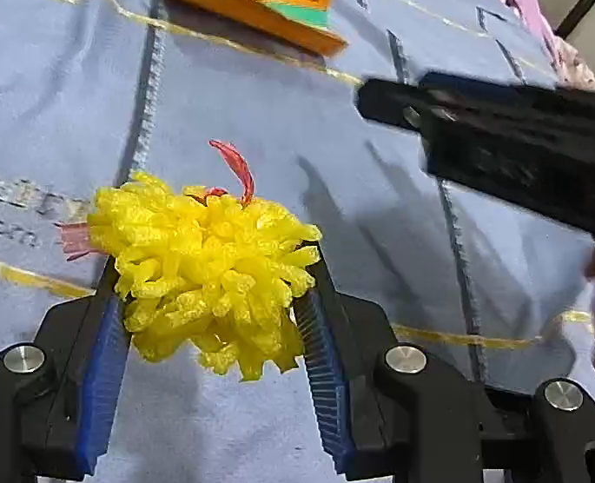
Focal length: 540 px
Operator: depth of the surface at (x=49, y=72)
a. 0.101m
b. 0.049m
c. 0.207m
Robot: c
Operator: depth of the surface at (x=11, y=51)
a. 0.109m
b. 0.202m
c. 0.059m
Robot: b
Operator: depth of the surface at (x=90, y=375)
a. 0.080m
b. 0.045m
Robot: a
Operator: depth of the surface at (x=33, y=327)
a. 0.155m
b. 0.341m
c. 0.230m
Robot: a
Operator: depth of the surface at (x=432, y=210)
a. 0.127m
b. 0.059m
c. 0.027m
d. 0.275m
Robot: d
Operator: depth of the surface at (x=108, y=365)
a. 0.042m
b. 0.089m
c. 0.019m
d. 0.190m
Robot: b
